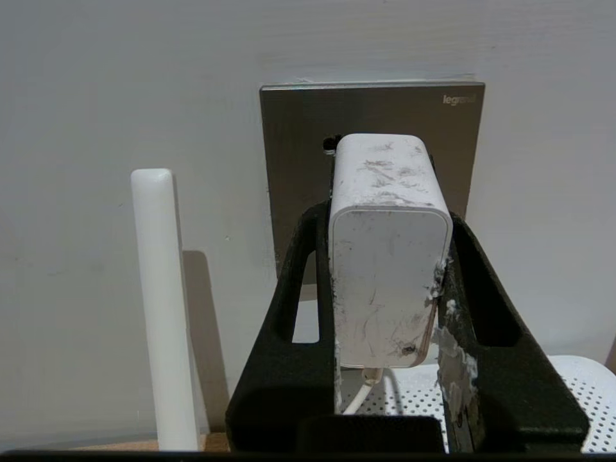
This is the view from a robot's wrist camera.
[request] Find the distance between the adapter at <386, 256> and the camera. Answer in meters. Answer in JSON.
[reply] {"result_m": 0.102}
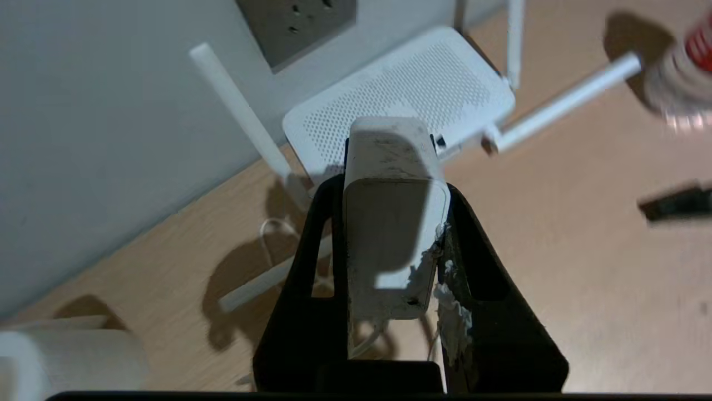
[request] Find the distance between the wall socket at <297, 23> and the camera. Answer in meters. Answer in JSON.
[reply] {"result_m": 0.264}
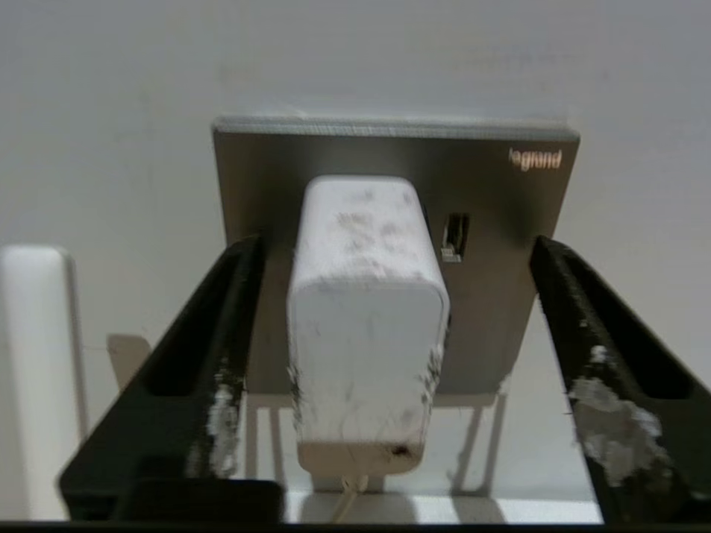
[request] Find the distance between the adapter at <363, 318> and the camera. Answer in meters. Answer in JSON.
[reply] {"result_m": 0.091}
